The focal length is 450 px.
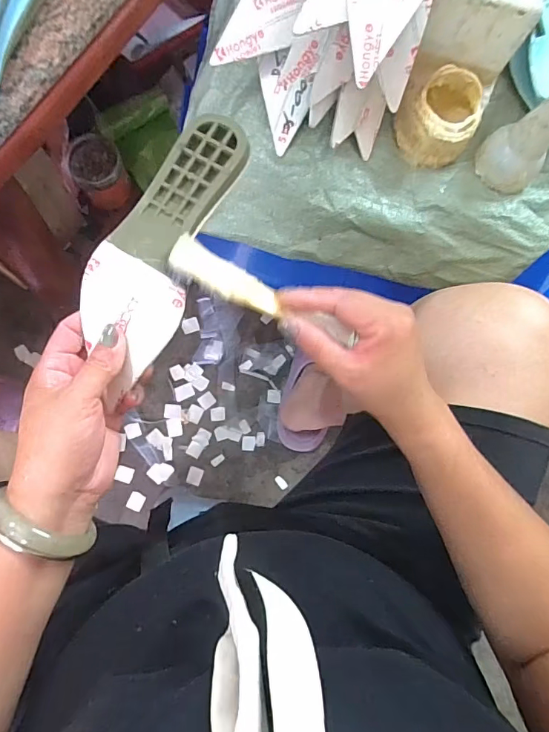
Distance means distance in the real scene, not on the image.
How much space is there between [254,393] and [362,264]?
38.8cm

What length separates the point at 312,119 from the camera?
0.47 m

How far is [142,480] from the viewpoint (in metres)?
0.82

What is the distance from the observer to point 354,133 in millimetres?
494

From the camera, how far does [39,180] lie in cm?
59.8

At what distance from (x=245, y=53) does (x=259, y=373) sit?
523mm

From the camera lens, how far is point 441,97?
49.6 cm

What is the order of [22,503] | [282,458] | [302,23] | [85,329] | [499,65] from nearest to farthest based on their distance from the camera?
[22,503], [85,329], [302,23], [499,65], [282,458]

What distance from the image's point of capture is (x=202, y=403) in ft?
2.77

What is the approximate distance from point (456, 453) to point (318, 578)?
5.10 inches

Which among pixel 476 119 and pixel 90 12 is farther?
pixel 476 119

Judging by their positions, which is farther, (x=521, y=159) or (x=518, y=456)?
(x=521, y=159)

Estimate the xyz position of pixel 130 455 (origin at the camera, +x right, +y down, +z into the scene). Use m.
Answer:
(-0.262, 0.163, 0.819)

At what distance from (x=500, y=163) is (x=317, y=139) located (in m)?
0.20

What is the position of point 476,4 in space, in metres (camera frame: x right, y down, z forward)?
(0.188, -0.336, 0.419)

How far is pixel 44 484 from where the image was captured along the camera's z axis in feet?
0.90

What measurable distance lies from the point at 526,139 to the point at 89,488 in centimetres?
51.8

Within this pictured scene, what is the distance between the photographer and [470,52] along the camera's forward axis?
0.46m

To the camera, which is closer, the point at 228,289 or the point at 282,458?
the point at 228,289

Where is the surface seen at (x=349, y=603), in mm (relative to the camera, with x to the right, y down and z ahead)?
(48, 154, 293)

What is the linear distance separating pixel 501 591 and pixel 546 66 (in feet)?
1.65

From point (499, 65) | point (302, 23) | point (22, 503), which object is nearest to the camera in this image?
point (22, 503)

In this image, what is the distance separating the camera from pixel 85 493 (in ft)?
0.97
